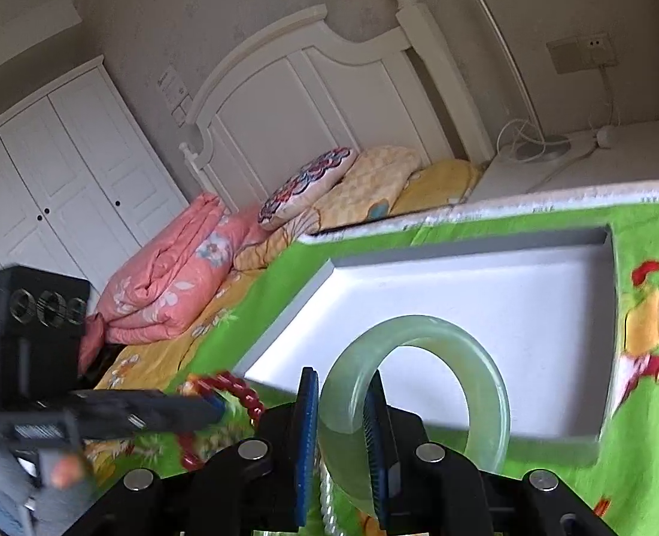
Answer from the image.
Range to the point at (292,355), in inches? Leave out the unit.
13.5
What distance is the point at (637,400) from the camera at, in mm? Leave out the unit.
132
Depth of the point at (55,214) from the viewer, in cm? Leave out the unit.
175.9
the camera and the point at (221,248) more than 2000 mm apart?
No.
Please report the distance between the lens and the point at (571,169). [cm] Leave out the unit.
62.9
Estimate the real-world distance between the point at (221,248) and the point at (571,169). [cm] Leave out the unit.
108.6
